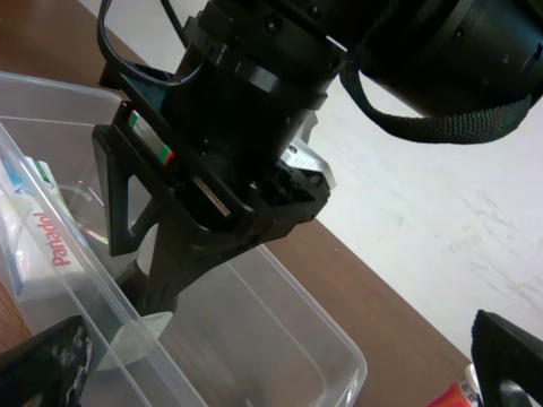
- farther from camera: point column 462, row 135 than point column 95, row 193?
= no
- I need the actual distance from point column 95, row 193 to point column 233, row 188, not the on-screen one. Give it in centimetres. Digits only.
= 29.0
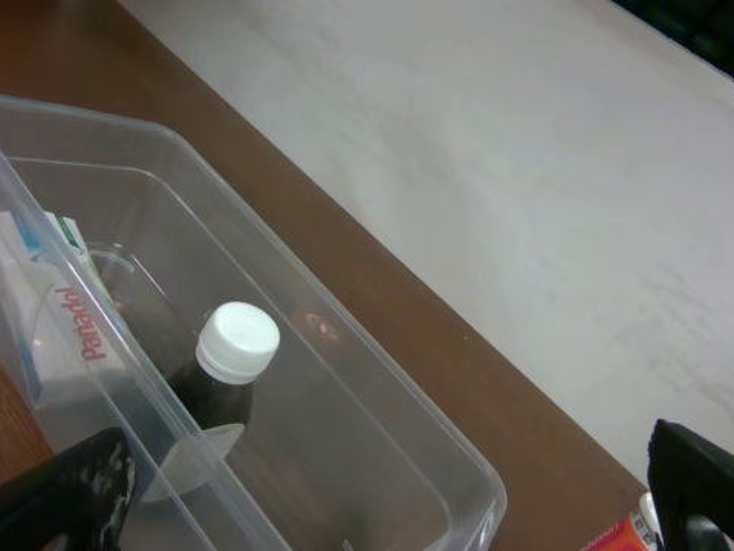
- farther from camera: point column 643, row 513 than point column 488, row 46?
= no
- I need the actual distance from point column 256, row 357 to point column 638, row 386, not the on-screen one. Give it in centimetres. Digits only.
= 51.8
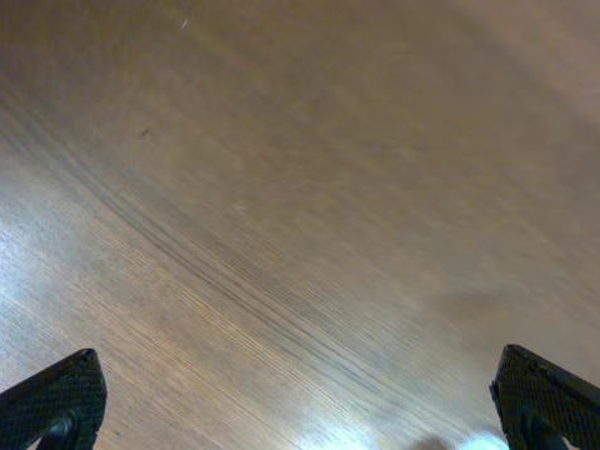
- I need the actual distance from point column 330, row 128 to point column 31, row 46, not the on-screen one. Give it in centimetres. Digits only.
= 21.8
